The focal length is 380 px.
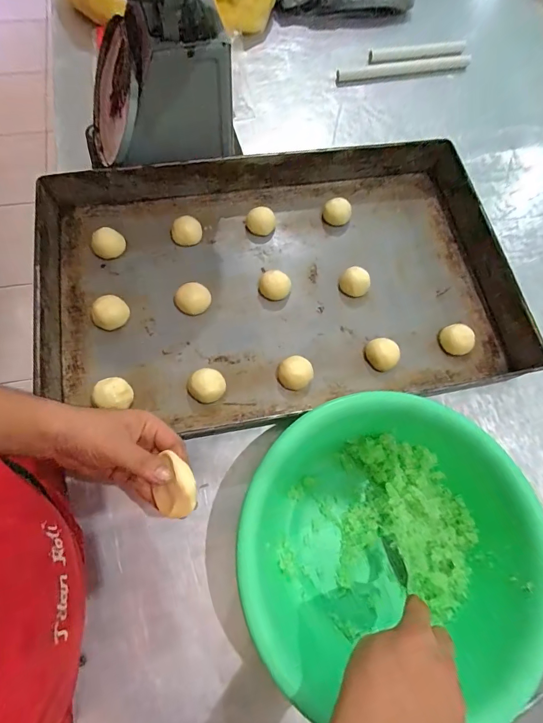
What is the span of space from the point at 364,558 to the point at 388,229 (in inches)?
19.76

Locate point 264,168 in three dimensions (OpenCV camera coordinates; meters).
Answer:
(-0.010, -0.308, 0.600)

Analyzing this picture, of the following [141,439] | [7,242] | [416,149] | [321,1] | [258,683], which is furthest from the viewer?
[7,242]

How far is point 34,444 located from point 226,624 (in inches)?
11.70

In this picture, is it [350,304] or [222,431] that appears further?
[350,304]

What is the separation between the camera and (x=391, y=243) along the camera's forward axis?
2.058ft

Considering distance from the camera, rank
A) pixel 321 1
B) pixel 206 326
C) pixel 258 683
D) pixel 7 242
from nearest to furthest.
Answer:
1. pixel 258 683
2. pixel 206 326
3. pixel 321 1
4. pixel 7 242

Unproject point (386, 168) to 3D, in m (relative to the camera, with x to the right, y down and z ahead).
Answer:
(0.194, -0.325, 0.633)

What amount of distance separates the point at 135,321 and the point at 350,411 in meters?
0.336

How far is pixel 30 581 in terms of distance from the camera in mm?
283

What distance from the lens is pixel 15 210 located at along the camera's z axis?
4.691 ft

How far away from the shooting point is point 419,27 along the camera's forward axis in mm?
751

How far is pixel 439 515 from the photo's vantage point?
45.2 centimetres

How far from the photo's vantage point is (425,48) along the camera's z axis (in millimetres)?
736

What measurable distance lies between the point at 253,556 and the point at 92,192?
1.826ft

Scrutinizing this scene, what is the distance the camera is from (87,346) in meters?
0.529

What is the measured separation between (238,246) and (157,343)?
0.660ft

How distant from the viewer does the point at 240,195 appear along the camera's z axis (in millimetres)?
631

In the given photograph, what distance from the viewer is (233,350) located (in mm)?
544

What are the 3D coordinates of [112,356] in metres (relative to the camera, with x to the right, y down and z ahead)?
(-0.223, -0.006, 0.530)

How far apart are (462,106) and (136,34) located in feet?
1.948

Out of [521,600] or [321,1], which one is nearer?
[521,600]

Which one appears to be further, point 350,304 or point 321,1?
point 321,1
